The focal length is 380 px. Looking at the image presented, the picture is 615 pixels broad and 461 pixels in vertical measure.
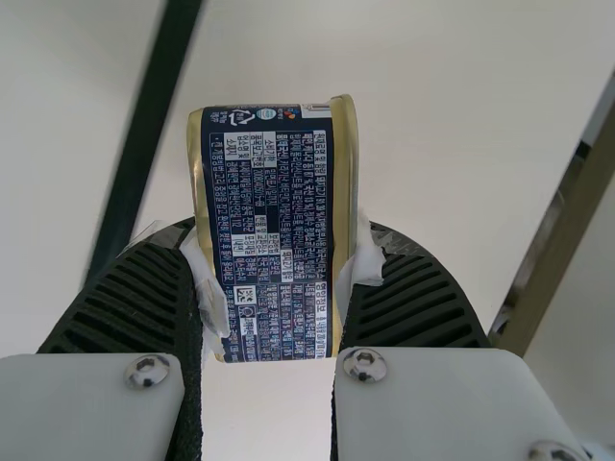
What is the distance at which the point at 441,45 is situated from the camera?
0.249 metres

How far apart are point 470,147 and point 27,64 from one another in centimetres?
27.5

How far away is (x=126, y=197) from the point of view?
210 millimetres

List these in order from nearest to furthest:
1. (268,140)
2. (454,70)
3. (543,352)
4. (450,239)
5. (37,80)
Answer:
(268,140), (37,80), (454,70), (450,239), (543,352)

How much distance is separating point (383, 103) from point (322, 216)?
169 mm

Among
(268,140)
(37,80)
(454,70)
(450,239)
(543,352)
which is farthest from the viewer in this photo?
(543,352)

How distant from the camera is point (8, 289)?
20.3cm

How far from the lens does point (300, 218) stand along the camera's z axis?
0.339 ft

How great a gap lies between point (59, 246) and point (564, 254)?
1.312ft

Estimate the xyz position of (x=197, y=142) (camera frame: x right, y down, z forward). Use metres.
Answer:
(-0.028, -0.022, 0.096)

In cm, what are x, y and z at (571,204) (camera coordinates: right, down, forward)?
(23.4, -2.3, 33.2)

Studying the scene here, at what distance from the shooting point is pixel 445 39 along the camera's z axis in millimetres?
249

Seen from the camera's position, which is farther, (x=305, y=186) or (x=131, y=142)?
(x=131, y=142)

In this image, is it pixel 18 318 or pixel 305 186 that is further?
pixel 18 318

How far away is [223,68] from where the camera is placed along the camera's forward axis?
209 mm

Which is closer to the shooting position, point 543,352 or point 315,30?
point 315,30

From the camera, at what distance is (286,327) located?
114 millimetres

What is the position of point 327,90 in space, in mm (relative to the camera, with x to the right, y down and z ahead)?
(12, -85, 230)

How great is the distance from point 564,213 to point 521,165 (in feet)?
0.250

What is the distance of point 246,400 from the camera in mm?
272

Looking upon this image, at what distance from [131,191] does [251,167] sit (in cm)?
14.0

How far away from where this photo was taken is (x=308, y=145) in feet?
0.320

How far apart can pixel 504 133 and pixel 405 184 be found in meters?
0.092
